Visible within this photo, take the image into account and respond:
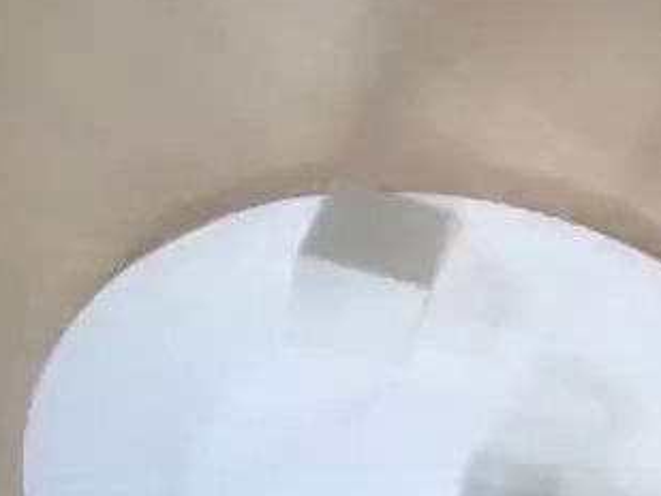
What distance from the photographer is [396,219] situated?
0.194 meters

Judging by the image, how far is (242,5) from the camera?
0.629ft

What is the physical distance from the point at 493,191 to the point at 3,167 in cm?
9.8

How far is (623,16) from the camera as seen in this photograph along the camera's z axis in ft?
0.568

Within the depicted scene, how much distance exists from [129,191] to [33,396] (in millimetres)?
58

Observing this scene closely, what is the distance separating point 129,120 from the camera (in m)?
0.207

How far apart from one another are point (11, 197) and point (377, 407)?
8.3cm

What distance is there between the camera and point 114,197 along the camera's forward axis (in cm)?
21.5

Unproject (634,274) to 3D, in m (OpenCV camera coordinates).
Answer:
(0.049, 0.004, 0.184)

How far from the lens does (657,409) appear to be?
19.4cm

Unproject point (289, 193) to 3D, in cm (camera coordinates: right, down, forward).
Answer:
(-0.7, -0.9, 20.3)

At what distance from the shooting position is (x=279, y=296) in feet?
0.669

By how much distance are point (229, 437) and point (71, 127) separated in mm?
67

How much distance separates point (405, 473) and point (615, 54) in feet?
0.288

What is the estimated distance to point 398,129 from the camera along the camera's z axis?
192 mm

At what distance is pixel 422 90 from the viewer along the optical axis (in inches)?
7.42

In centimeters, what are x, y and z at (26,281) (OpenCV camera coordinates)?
(-6.3, 0.7, 23.0)
